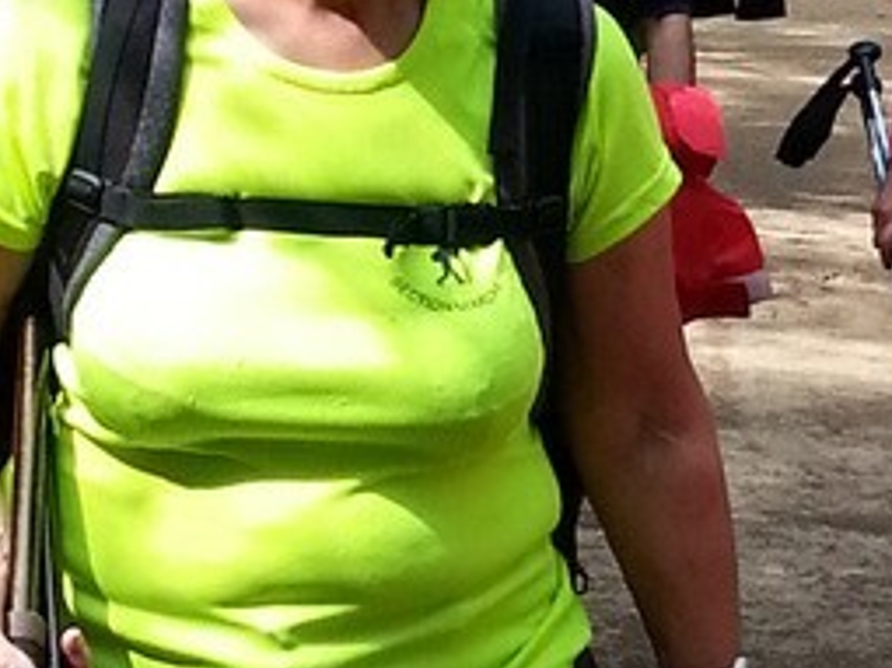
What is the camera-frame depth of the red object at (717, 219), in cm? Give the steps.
Edge pixels: (697, 85), (726, 320)
Actual span across the line of sight ~ 30.7 cm
Span in pixels = sqrt((726 - 697)**2 + (320 - 85)**2) = 237 px
Focal length ~ 3790 px
Distance = focal length * actual span / span in pixels = 3790 * 30.7 / 237 = 490.9 cm
